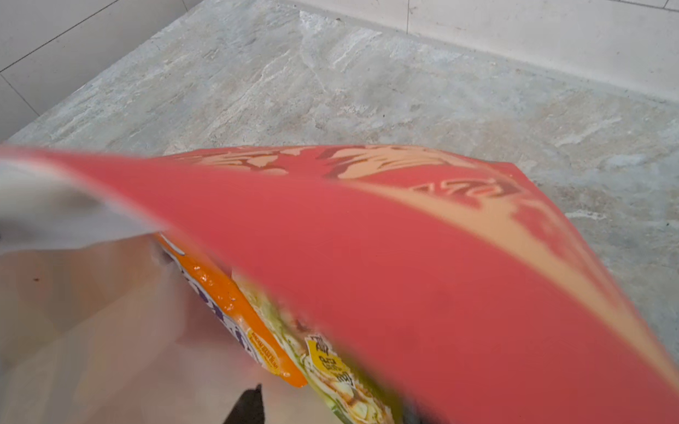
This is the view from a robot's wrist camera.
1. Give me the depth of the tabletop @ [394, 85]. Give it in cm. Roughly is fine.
approximately 46 centimetres
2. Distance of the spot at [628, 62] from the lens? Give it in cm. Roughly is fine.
approximately 40 centimetres
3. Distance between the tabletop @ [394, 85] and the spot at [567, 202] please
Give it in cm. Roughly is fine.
approximately 23 centimetres
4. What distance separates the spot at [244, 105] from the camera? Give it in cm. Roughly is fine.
approximately 48 centimetres
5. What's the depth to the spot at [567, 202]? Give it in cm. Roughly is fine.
approximately 34 centimetres
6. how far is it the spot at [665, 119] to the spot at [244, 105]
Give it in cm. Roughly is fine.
approximately 47 centimetres
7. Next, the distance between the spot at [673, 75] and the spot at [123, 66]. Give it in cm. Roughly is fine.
approximately 72 centimetres
